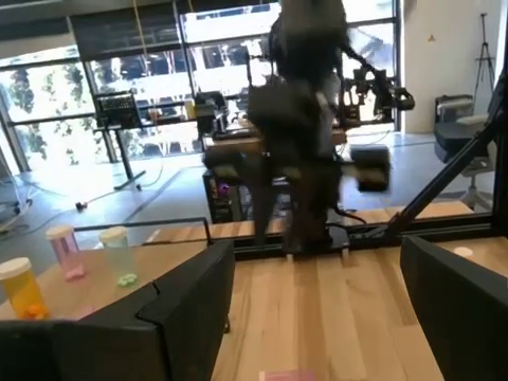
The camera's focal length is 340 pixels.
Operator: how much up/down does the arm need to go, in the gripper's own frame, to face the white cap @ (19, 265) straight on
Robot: down by 11.2 cm
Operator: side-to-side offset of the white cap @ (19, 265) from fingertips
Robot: left by 25.4 cm
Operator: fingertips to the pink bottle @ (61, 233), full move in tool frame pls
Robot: left by 25.8 cm / down by 11.4 cm / forward by 24.0 cm
